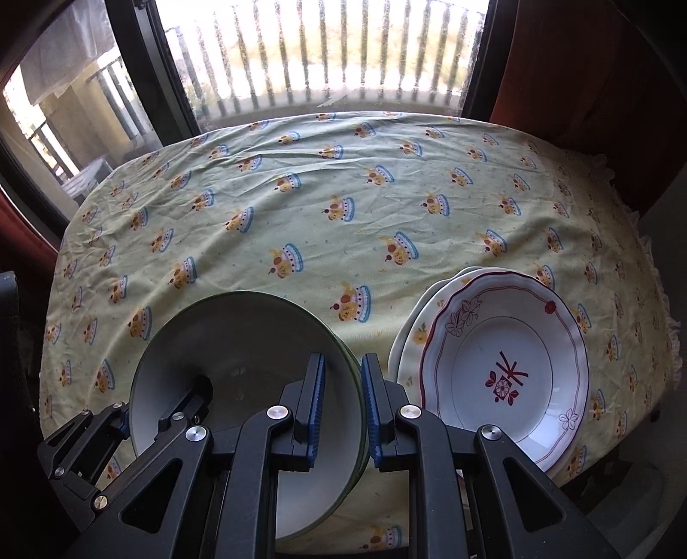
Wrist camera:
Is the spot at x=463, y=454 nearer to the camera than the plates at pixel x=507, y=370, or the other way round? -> the spot at x=463, y=454
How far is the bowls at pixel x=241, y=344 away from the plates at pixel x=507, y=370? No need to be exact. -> 208 mm
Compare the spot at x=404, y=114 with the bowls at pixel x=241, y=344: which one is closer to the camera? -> the bowls at pixel x=241, y=344
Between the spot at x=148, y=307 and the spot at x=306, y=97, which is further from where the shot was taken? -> the spot at x=306, y=97
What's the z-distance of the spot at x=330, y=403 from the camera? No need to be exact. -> 118 mm
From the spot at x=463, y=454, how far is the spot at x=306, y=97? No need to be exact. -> 2227 mm
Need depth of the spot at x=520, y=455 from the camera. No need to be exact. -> 53 mm
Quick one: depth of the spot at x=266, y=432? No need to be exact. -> 70 mm
